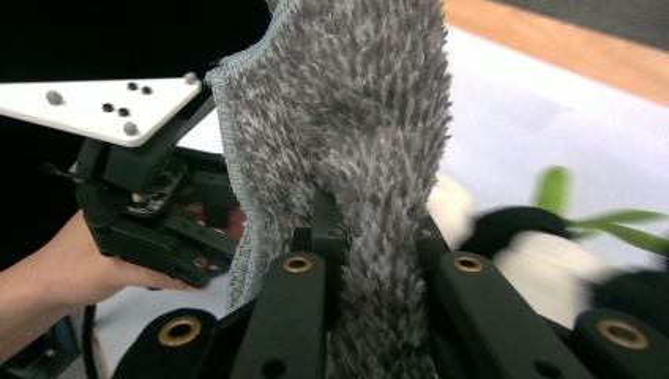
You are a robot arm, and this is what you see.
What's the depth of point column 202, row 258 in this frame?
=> 197 mm
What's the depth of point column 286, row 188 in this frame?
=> 113 mm
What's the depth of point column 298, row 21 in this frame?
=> 106 mm
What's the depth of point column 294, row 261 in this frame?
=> 74 mm
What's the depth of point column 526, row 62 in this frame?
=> 331 mm
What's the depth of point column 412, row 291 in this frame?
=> 75 mm
